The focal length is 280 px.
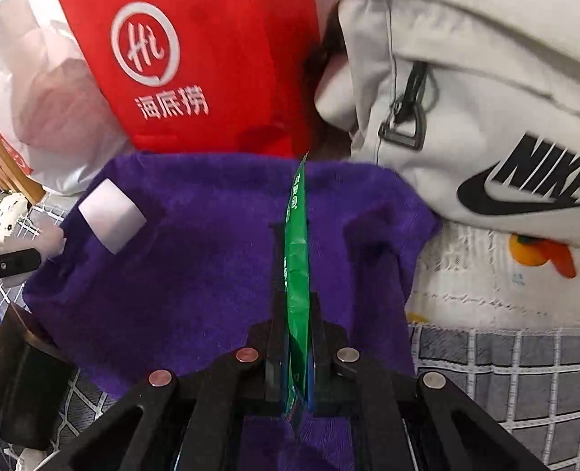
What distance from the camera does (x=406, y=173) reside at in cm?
18.5

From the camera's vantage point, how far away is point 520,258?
6.71 inches

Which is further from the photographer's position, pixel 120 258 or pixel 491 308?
pixel 120 258

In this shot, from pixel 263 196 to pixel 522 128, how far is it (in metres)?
0.211

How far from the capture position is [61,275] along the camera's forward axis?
0.227 m

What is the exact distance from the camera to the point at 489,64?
11.1 centimetres

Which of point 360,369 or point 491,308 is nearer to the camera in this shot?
point 360,369

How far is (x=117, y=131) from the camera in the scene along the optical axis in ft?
0.986

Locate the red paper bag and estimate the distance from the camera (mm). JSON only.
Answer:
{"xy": [211, 39], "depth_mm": 159}

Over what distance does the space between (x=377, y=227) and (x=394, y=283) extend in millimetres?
42

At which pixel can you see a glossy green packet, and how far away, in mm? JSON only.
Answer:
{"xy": [297, 265], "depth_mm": 106}

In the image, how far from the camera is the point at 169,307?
0.198 meters

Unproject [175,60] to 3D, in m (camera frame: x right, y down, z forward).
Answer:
(-0.094, -0.141, 0.178)

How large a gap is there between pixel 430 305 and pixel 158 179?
28.2 cm

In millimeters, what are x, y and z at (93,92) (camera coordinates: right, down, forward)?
(-268, -190, 267)

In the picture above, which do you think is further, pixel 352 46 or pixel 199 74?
pixel 199 74

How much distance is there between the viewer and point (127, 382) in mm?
161

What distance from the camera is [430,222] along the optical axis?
16.7 centimetres

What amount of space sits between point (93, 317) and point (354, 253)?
23.1cm
